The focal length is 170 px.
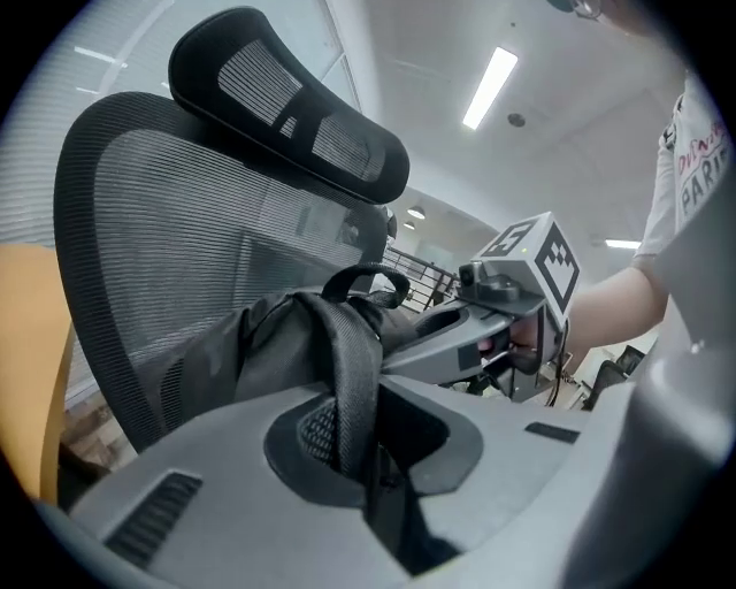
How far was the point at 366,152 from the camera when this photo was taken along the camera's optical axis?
0.242 m

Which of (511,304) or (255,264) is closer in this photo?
(511,304)

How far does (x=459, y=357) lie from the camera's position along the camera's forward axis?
110mm

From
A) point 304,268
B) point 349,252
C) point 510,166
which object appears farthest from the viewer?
point 510,166

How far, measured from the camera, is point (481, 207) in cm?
254.5

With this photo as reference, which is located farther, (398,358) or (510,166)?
(510,166)

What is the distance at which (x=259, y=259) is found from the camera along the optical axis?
0.237 meters

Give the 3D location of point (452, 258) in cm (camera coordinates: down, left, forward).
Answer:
(-83.1, -211.3, 403.6)

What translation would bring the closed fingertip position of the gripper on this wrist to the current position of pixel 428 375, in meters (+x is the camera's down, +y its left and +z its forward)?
(0.006, -0.035, 0.002)

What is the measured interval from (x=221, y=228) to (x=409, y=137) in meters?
3.504

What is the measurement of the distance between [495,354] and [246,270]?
1.045 feet

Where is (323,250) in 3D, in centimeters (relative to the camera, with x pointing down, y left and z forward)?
(-7.8, 8.3, 31.8)

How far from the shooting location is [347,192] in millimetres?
265

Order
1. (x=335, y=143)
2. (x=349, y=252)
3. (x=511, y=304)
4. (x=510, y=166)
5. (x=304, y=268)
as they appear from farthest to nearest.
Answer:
1. (x=510, y=166)
2. (x=349, y=252)
3. (x=304, y=268)
4. (x=335, y=143)
5. (x=511, y=304)

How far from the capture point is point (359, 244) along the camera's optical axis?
36.2 cm

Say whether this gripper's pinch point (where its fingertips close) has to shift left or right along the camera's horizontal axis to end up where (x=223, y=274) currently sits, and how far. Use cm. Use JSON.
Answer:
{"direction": "left", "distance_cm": 21.0}

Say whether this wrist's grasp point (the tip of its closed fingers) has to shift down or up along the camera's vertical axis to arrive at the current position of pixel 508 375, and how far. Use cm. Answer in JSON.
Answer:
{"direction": "down", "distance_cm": 2.6}

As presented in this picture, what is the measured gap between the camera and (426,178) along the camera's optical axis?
2.592m

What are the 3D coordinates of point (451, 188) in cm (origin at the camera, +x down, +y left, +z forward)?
(-178.1, -143.6, 255.7)

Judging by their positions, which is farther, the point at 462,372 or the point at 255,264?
the point at 255,264

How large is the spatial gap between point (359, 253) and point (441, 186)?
307.7 cm

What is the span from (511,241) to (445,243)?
14.327 ft

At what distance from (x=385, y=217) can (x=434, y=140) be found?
129.05 inches

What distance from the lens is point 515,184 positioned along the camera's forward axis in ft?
7.308

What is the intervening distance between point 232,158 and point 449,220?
4.435 meters

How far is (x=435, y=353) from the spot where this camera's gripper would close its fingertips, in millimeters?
40

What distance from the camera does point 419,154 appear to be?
8.085 feet
